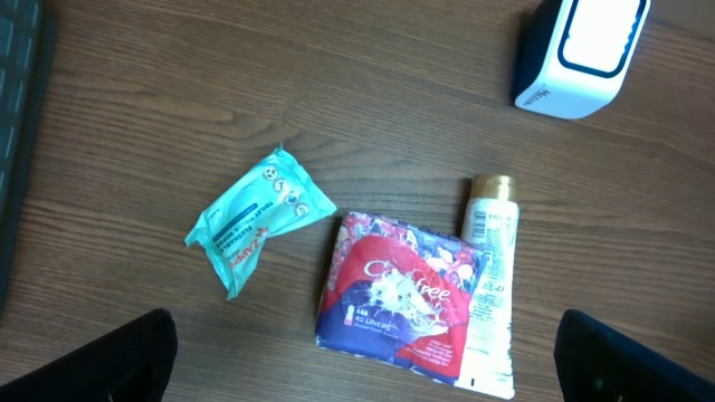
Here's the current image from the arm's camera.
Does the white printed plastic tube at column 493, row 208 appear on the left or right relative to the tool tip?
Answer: Right.
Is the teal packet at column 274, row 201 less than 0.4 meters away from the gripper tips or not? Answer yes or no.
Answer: Yes.
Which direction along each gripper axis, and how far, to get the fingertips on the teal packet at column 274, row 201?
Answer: Left: 0.076 meters, down: 0.072 meters and forward: 0.226 meters.
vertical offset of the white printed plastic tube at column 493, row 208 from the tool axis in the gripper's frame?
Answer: Down: 0.082 meters.
